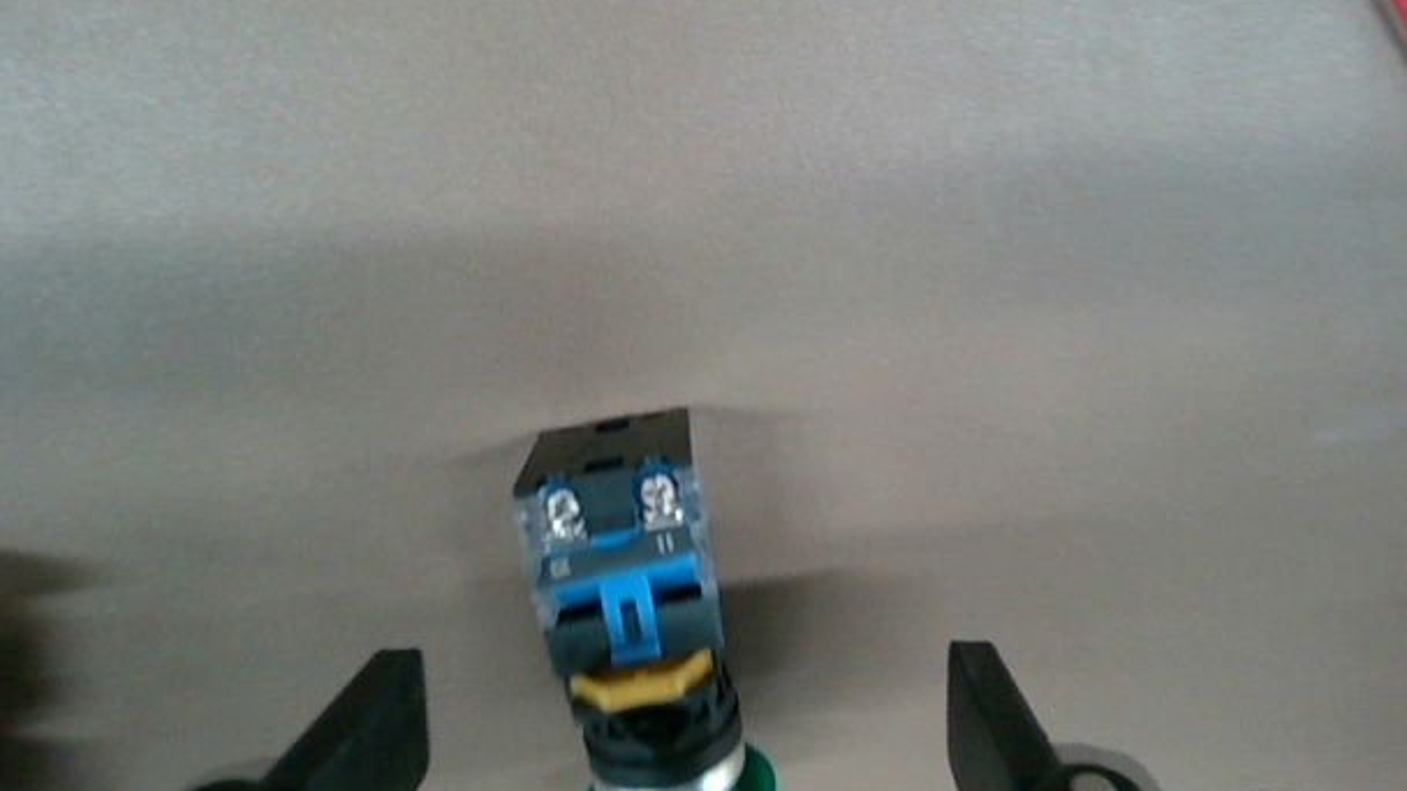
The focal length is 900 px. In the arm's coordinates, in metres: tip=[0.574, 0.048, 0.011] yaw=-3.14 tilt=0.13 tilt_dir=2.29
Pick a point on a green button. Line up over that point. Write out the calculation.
Green button: pixel (642, 651)
Spot straight below the gripper: (691, 665)
Offset right in the image ≈ -0.008 m
Offset up in the image ≈ 0.009 m
Image right, in the arm's axes = (cos(yaw), sin(yaw)) = (cos(-3.14), sin(-3.14)) = (-1.000, -0.002)
Image up, in the arm's axes = (-sin(yaw), cos(yaw)) = (0.002, -1.000)
Move = offset right × image right + offset up × image up = -0.008 × (-1.000, -0.002) + 0.009 × (0.002, -1.000) = (0.008, -0.009) m
New position = tip + move = (0.574, 0.048) + (0.008, -0.009) = (0.582, 0.039) m
Distance to move = √(0.008² + (-0.009)²) = 0.012 m
Already lined up (within 0.02 m)? 0.012 < 0.02, so yes
